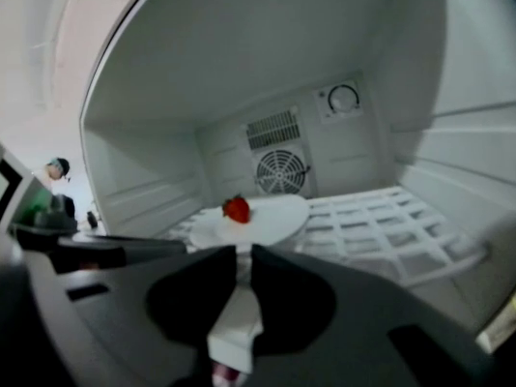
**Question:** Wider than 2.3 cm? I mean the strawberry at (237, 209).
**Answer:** Yep.

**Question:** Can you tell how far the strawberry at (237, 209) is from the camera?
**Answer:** 17.8 cm.

